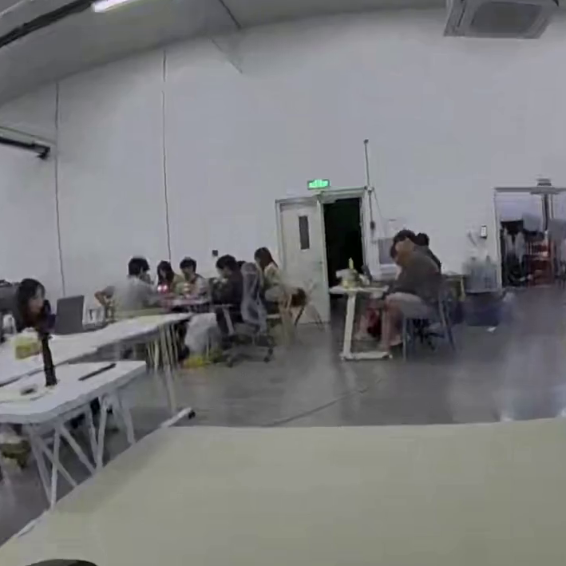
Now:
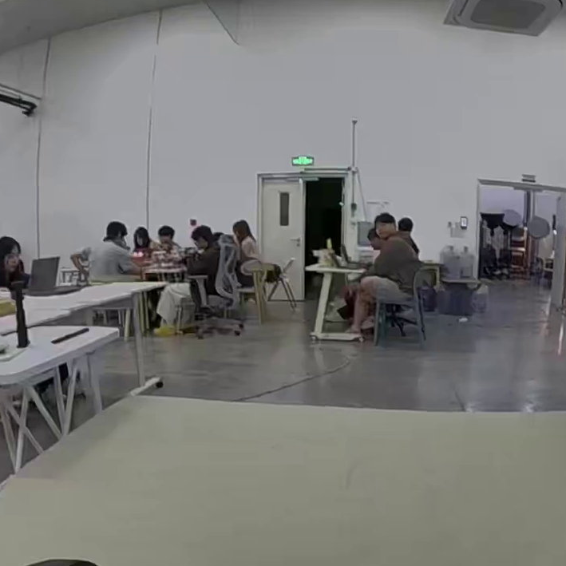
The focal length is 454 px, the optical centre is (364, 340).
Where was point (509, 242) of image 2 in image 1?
[531, 247]
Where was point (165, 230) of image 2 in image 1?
[187, 262]
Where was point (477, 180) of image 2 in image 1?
[493, 188]
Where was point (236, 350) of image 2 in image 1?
[267, 375]
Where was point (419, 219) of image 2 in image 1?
[433, 233]
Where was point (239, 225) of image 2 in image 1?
[261, 252]
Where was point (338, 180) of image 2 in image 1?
[355, 200]
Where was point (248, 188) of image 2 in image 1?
[267, 214]
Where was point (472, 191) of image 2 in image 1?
[490, 199]
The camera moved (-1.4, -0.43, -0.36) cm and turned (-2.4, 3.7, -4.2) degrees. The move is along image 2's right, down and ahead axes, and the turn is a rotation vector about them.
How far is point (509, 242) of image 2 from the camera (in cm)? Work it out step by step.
Same point in image 1: (531, 247)
Lens distortion: too large to triangulate
Depth by eye ≈ 767.1 cm
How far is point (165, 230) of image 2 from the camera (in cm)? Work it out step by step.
Same point in image 1: (187, 262)
Lens distortion: too large to triangulate
Depth by eye ≈ 583.6 cm
